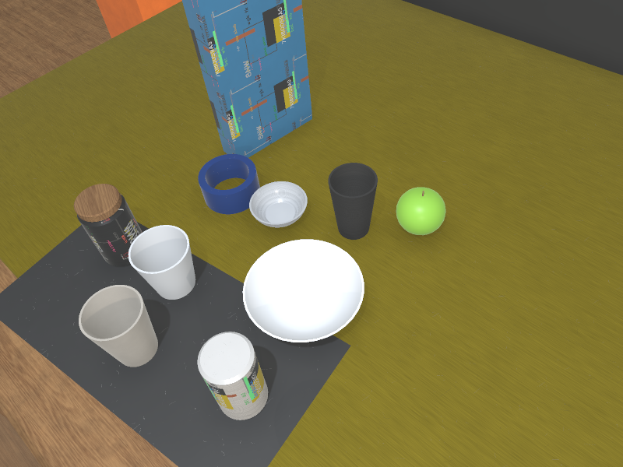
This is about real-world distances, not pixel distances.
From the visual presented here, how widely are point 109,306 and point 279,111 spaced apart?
1.541 ft

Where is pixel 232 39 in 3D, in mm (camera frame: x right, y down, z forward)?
(-123, -302, 802)

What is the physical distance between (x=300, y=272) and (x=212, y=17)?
0.400m

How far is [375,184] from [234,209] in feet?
0.858

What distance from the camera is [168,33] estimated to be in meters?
1.288

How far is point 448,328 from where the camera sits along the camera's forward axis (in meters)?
0.727

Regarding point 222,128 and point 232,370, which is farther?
point 222,128

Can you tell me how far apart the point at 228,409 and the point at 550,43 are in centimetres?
100.0

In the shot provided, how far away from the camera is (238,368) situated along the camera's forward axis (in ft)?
1.906

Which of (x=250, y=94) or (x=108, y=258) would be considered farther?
(x=250, y=94)

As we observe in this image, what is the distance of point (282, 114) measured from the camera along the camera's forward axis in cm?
97.2

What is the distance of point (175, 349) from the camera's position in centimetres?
73.7

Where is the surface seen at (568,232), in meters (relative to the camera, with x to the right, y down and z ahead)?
(0.406, -0.002, 0.815)

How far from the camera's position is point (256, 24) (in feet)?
2.677

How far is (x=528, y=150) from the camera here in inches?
36.85

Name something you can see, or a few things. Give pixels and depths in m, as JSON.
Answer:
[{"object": "cup", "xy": [353, 207], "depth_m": 0.763}, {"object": "bowl", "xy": [303, 290], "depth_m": 0.779}]

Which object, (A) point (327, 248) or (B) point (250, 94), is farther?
(B) point (250, 94)

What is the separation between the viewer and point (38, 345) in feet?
2.489
